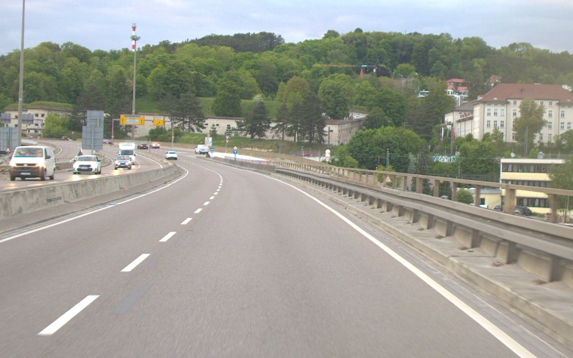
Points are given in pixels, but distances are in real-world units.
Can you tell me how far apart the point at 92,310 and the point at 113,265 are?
517 centimetres

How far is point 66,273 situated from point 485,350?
7.49 meters

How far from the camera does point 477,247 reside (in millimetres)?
18383

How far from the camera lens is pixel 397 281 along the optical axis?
15.3 meters

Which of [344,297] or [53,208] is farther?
[53,208]

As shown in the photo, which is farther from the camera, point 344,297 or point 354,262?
point 354,262

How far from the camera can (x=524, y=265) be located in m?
15.2

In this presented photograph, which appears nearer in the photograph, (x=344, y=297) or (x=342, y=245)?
(x=344, y=297)

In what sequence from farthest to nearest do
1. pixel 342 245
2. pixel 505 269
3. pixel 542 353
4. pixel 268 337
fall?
1. pixel 342 245
2. pixel 505 269
3. pixel 268 337
4. pixel 542 353

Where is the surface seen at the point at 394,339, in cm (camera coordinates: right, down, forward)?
(90, 132, 1045)

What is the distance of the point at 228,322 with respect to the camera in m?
11.4

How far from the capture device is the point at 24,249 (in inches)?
783

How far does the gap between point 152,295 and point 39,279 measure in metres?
2.24

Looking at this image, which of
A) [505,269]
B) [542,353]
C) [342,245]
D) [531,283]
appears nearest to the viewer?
[542,353]

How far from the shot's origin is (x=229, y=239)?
22641mm

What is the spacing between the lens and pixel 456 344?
33.3 ft

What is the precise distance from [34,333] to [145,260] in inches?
291

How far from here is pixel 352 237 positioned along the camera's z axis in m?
23.3

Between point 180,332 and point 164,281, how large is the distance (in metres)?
4.24

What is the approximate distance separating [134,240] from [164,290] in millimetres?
8371

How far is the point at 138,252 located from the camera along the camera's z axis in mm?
19437

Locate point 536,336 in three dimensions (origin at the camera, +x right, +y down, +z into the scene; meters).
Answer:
(2.12, 1.33, 10.70)

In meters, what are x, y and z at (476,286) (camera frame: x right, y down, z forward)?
(2.23, 1.25, 14.80)
